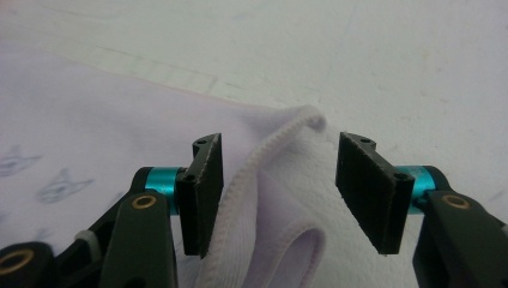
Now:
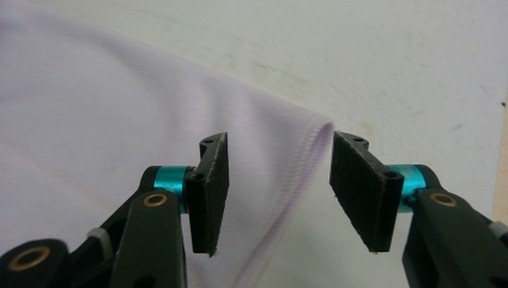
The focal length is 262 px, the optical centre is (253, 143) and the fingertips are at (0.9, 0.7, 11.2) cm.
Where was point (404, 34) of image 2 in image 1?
[417, 55]
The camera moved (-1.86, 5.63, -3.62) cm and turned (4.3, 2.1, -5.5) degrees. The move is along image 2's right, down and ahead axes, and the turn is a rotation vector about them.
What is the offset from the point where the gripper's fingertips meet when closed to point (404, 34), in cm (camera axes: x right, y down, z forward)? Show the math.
Same point in image 1: (417, 55)
Lens distortion: small
With the camera's turn undone = (417, 55) rotated by (-4.3, -2.1, 5.5) degrees = (407, 93)
Disparity in y = 93 - 34 = 59 px
Pixels from centre = 93 - 143 = -50 px
Depth = (focal length · move down - pixels from centre · move ahead) / disparity = (262 · 5.63 - (-50) · (-3.62)) / 59 = (1475.06 - 181) / 59 = 1294.06 / 59 = 21.9 cm
Right of the camera ≈ 12.7 cm
Down from the camera ≈ -9.3 cm
Offset = (right, down, depth) - fingertips = (12.7, -9.3, 21.9) - (0.9, 0.7, 11.2) = (11.8, -10.0, 10.7) cm
Between the fingers? no
